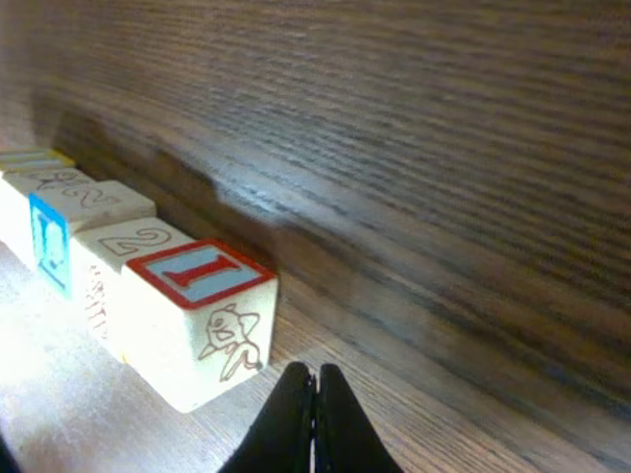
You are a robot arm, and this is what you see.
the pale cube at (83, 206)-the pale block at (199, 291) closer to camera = the pale block
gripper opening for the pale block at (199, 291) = 3.9 centimetres
